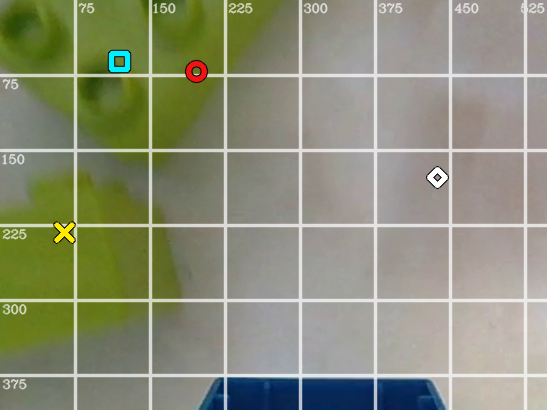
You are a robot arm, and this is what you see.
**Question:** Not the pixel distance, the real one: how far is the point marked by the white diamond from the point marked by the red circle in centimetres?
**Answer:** 4.6

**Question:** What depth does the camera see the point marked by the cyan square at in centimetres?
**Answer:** 10.6

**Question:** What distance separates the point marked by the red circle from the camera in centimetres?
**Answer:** 11.3

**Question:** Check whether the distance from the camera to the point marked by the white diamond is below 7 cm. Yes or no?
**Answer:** no

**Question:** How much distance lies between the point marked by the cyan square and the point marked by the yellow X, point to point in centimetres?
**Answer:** 2.8

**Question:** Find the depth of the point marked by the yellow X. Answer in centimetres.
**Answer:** 9.7

